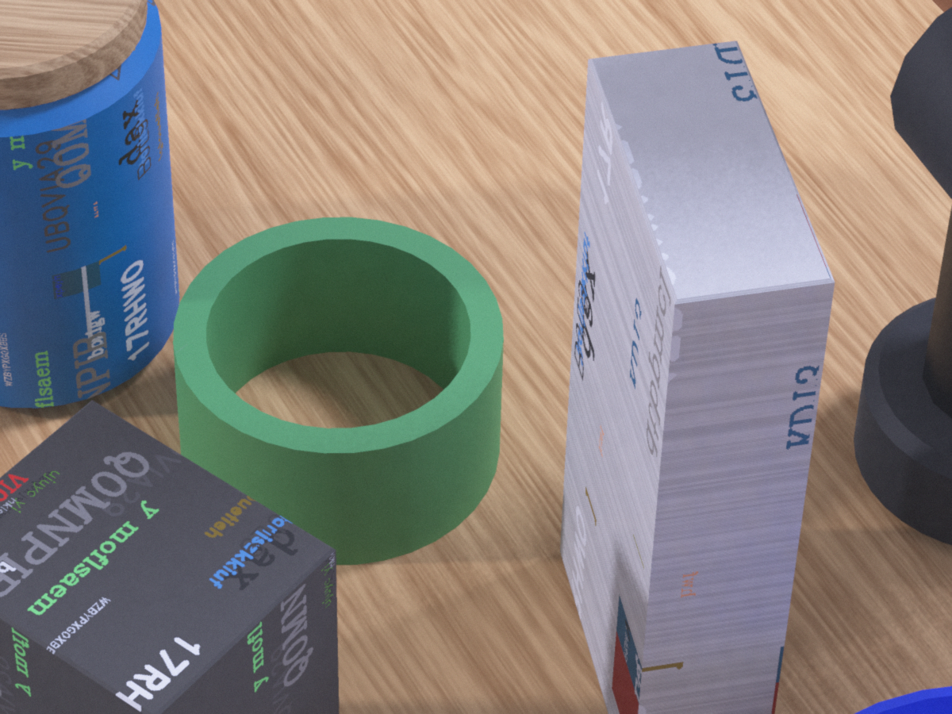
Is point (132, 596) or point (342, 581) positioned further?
point (342, 581)

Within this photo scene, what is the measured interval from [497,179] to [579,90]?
5.2cm

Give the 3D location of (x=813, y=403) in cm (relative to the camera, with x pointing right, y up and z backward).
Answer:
(8.1, -1.1, -77.0)

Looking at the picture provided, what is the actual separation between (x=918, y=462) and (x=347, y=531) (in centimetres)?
16.4

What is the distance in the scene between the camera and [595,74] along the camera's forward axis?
789mm

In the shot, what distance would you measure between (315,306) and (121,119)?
102mm

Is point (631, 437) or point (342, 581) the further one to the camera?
point (342, 581)

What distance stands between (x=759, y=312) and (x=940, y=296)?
0.173m

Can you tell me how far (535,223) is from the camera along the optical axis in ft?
3.359

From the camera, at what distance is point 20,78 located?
34.19 inches

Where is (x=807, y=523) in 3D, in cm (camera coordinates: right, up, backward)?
(9.7, -4.9, -93.8)

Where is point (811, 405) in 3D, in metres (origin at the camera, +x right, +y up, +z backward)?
(0.080, -0.012, -0.770)

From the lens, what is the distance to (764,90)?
1.070 meters

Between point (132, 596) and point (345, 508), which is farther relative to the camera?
point (345, 508)

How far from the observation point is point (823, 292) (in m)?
0.742

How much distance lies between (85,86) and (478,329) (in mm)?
133

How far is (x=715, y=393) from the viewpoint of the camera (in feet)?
2.493

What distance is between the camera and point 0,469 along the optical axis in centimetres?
94.7

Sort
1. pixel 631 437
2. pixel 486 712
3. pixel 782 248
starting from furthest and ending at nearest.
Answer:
pixel 486 712 > pixel 631 437 > pixel 782 248

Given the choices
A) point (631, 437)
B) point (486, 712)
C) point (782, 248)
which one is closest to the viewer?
point (782, 248)

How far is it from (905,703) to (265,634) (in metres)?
0.178

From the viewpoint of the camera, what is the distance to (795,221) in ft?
2.472

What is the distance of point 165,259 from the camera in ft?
3.133
